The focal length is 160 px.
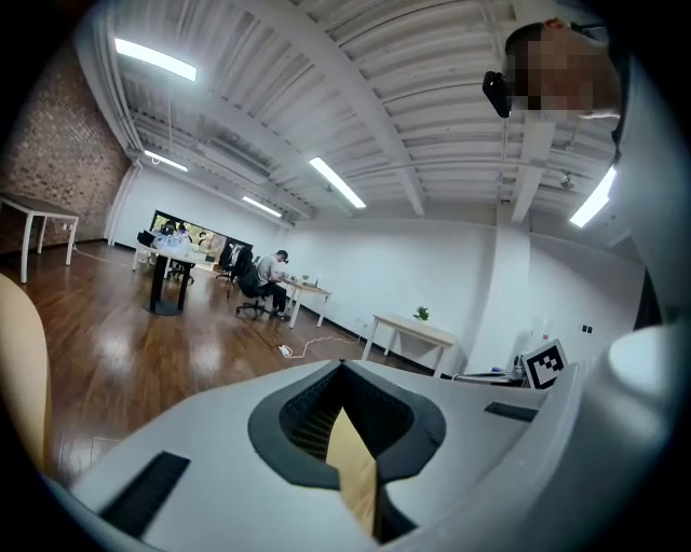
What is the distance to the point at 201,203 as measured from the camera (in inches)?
142.96

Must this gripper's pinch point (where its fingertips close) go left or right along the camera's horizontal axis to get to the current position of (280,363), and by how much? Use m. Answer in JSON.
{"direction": "left", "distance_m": 0.644}

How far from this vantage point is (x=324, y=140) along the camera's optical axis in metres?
1.956

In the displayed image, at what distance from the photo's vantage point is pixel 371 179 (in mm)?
2569

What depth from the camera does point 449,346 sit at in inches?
53.68

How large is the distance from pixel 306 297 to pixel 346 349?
2157 millimetres

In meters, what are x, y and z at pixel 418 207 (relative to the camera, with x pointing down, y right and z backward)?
(-1.135, 1.250, -2.468)

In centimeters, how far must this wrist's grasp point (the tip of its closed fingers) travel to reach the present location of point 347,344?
273.4

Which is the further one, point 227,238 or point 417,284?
point 227,238

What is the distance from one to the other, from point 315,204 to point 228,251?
2905mm

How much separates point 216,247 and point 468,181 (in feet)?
20.159

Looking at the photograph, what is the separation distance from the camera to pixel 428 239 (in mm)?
2606

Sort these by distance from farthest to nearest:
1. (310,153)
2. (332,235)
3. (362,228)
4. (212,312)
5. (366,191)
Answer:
(332,235), (362,228), (366,191), (310,153), (212,312)

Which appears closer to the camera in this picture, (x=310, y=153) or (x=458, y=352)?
(x=458, y=352)

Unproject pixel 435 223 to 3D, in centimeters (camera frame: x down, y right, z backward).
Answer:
(-90.5, 160.8, -255.9)

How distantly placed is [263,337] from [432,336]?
1.948 meters

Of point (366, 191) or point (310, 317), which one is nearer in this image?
point (366, 191)

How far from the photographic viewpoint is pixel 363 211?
3.470m

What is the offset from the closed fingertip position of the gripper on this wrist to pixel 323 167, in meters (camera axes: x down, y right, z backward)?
(-1.379, -0.251, -1.675)

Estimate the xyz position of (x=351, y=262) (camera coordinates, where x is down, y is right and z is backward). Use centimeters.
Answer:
(-28.1, 17.7, -351.1)

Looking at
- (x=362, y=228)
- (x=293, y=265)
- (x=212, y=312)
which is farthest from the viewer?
(x=293, y=265)

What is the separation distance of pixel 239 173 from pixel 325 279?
3051mm

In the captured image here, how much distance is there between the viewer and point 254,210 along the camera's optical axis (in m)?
4.496

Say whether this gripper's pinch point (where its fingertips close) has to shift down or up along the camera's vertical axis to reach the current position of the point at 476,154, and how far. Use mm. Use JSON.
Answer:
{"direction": "up", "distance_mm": 1474}

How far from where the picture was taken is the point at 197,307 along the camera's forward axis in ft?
6.088

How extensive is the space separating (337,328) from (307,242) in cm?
257.7

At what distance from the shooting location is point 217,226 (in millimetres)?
4142
